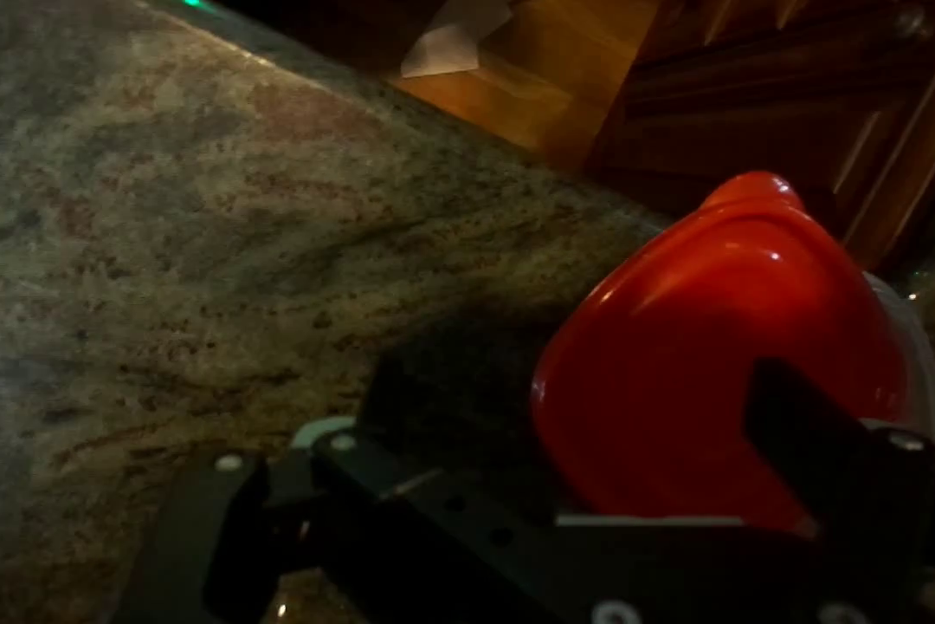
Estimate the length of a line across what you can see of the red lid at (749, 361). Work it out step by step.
Real span ≈ 15.9 cm
Edge pixels: (585, 501), (858, 269)
Span in pixels = √((858 - 585)² + (501 - 269)²) = 358 px
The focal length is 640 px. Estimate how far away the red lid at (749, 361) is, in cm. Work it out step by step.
Distance = focal length × real span / span in pixels = 640 × 15.9 / 358 = 28.4 cm
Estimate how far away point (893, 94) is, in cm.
52.7
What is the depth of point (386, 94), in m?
0.332
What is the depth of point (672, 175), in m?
0.861
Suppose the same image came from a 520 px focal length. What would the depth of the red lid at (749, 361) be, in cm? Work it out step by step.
Distance = focal length × real span / span in pixels = 520 × 15.9 / 358 = 23.1 cm
